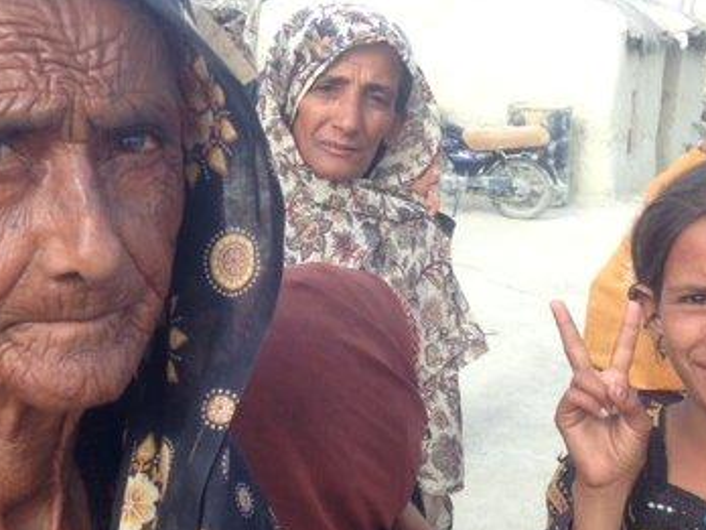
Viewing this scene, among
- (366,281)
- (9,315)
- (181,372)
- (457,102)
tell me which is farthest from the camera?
(457,102)

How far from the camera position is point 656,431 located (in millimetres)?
2218

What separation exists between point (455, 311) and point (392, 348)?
2346 millimetres

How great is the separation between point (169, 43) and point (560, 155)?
17338 mm

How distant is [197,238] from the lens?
1.28 m

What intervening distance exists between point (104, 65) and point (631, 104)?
19.3m

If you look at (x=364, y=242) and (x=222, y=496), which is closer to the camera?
(x=222, y=496)

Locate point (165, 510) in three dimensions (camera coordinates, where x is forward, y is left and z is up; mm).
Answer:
(1195, 223, -292)

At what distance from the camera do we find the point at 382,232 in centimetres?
371

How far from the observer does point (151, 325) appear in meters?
1.15

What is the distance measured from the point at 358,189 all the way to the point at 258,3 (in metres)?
14.4

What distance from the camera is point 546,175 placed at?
16.3 meters

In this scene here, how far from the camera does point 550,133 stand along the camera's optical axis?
59.0 ft

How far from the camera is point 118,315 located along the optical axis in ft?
3.62

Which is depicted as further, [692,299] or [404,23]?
[404,23]

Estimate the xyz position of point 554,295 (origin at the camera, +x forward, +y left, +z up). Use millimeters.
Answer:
(10305, -1978, -304)

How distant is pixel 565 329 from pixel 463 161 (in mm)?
14649

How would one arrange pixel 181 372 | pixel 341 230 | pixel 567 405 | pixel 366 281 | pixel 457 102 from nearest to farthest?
pixel 181 372
pixel 366 281
pixel 567 405
pixel 341 230
pixel 457 102

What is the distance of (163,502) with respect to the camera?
1.21 meters

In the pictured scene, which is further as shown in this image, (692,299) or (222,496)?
(692,299)

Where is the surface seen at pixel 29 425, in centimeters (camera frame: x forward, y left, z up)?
(121, 39, -20)

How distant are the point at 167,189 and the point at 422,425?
0.59 metres

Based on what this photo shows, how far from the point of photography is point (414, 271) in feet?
12.4
